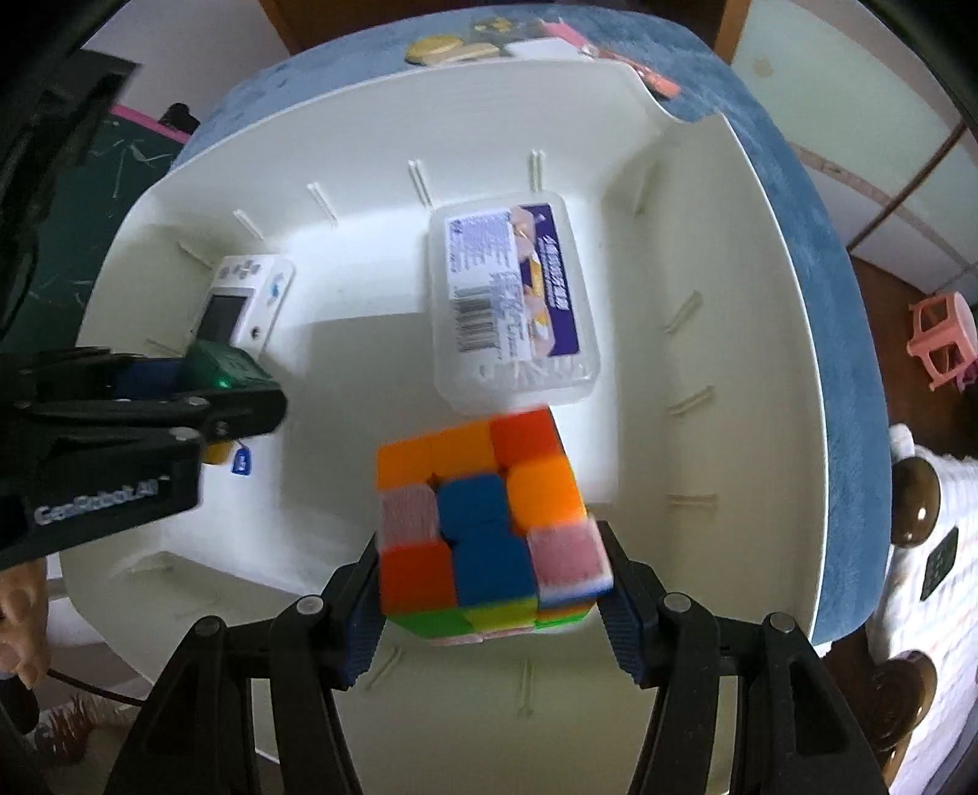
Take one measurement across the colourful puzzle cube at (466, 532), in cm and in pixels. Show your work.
True size ~ 5.2 cm
Opposite edges: (378, 550), (585, 510)
Apparent size = sqrt((585 - 378)**2 + (550 - 510)**2) = 211 px
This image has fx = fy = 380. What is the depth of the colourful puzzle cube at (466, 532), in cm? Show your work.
Distance = focal length * true size / apparent size = 380 * 5.2 / 211 = 9.4 cm
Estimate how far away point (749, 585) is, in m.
0.084
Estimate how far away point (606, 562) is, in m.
0.083
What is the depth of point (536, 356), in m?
0.127
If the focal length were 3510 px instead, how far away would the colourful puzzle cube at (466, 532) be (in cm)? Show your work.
Distance = focal length * true size / apparent size = 3510 * 5.2 / 211 = 86.5 cm
